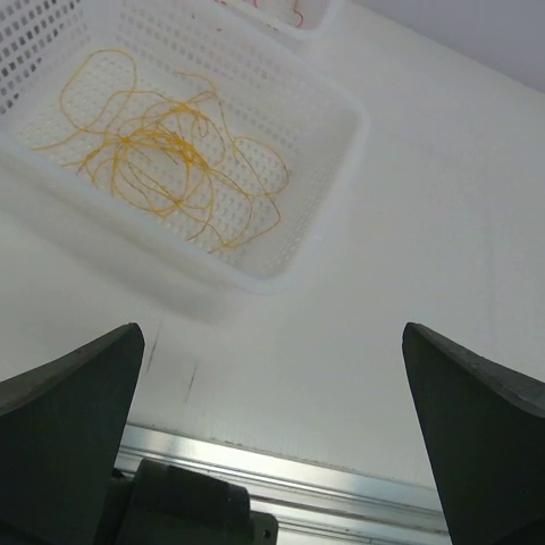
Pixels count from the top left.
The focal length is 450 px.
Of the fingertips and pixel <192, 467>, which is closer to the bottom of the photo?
pixel <192, 467>

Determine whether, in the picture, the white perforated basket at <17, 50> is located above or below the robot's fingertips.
above

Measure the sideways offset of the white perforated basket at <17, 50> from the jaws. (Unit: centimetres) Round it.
left: 24

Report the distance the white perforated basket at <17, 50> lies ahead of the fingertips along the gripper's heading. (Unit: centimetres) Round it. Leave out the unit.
34

